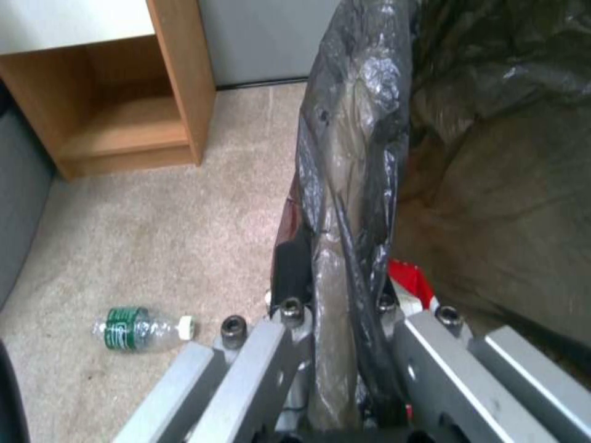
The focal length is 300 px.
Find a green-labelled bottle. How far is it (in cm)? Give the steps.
Position in the image: (139, 328)
Opposite edges: (92, 330), (197, 330)
Size in the image = 197 - 92 = 105 px
True size ≈ 21.6 cm
Depth = focal length × true size / size in the image = 300 × 21.6 / 105 = 61.7 cm
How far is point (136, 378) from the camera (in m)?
0.57
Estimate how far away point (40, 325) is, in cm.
63.1
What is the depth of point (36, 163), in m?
0.80
